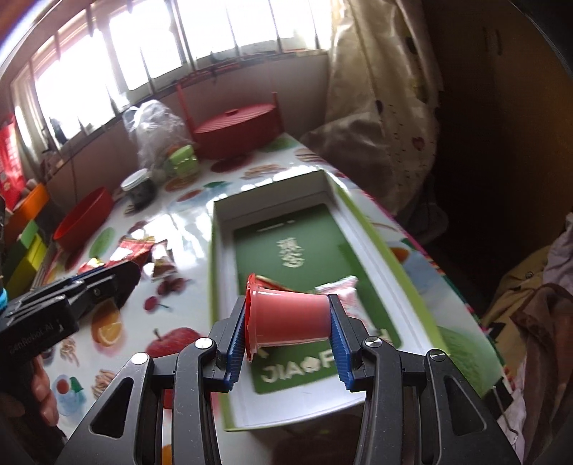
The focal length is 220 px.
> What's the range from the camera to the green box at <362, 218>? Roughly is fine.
Somewhere near 196 mm.
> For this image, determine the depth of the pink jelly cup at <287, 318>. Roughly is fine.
94 mm from the camera.
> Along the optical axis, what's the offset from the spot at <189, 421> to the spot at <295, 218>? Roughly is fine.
The spot at <295, 218> is farther by 219 mm.
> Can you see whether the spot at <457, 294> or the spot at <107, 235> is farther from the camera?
The spot at <107, 235> is more distant.
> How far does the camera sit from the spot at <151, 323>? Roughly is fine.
Somewhere near 195 mm.
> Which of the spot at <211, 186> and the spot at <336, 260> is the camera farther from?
The spot at <211, 186> is further.
